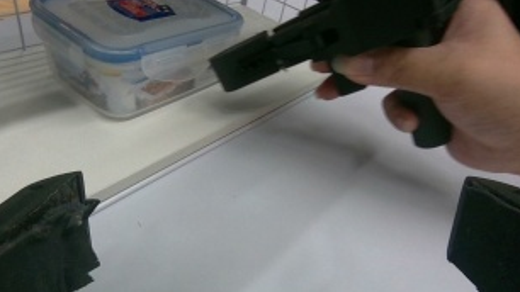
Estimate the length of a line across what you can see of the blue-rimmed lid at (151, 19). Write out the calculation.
True size ≈ 12.1 cm
Endpoints: (59, 30), (233, 10)
Size in pixels = sqrt((233 - 59)^2 + (30 - 10)^2) = 175 px
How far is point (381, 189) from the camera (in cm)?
26.0
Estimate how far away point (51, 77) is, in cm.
26.0
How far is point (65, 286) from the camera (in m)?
0.078
